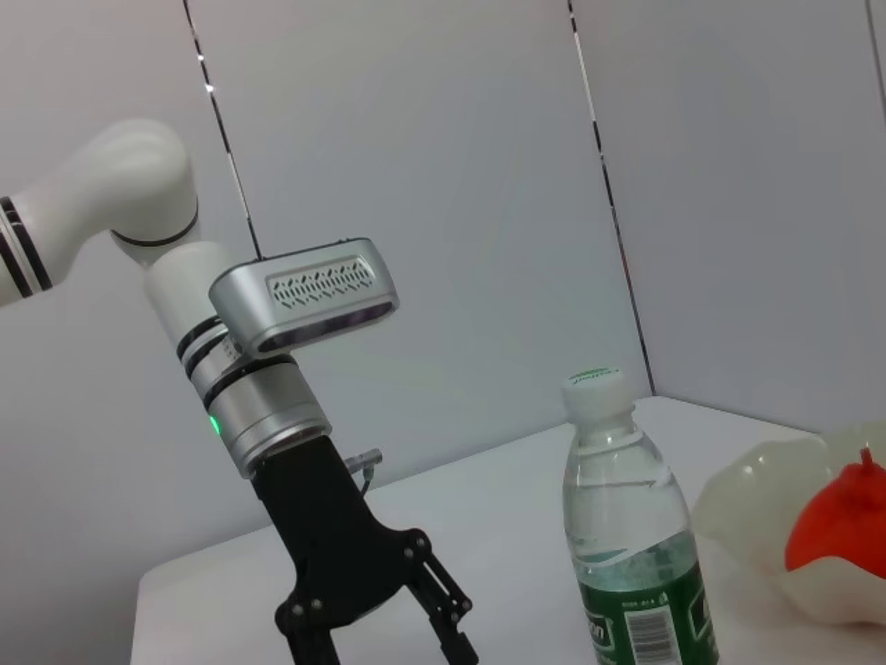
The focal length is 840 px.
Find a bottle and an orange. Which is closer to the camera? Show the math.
Bottle: pixel (630, 556), depth ≈ 39.1 cm
Orange: pixel (838, 520), depth ≈ 47.1 cm
Compare the depths: 39.1 < 47.1
Closer to the camera: bottle
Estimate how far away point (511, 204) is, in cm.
94.2
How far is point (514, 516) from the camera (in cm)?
74.0
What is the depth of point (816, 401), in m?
0.746
